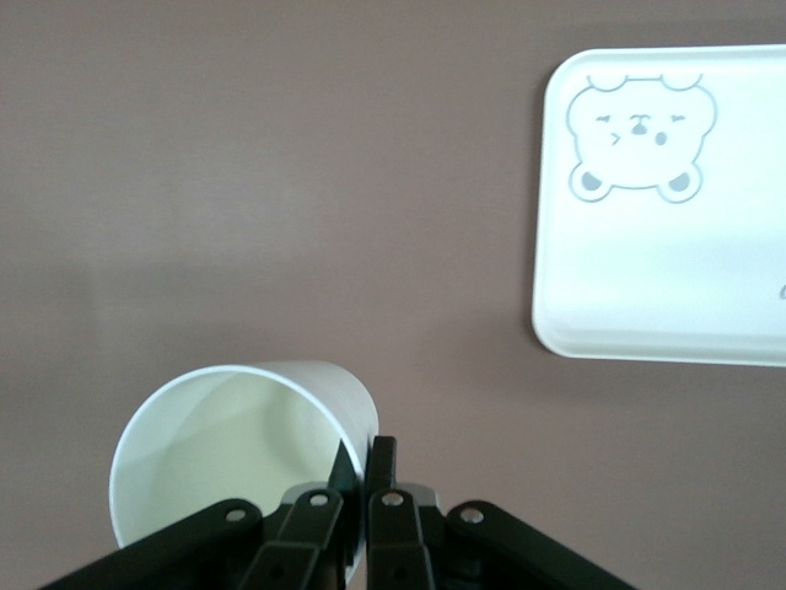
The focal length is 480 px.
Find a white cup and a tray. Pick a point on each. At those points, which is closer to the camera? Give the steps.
White cup: pixel (230, 430), depth: about 18.6 cm
Tray: pixel (661, 246), depth: about 35.2 cm
Compare the depths: 18.6 < 35.2
Closer: white cup
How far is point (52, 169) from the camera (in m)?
0.40
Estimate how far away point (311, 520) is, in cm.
10.9
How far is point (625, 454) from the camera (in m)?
0.38
